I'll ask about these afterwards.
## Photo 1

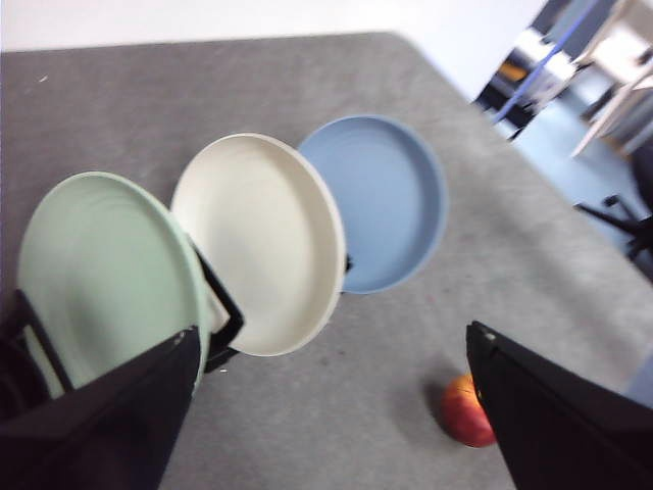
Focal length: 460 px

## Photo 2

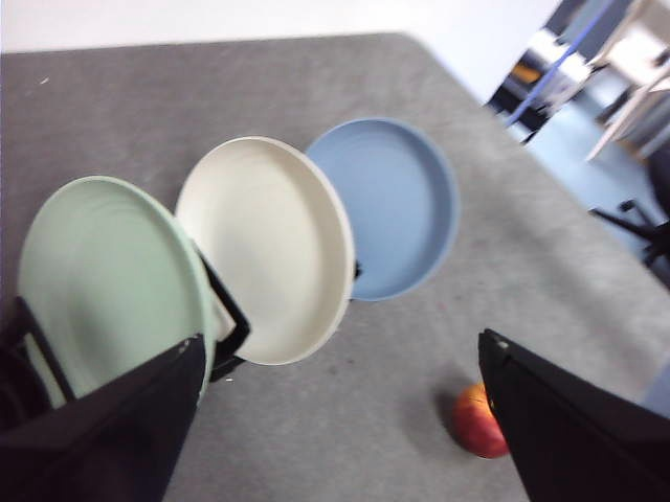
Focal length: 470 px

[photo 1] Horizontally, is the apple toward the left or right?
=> right
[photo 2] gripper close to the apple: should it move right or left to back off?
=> left
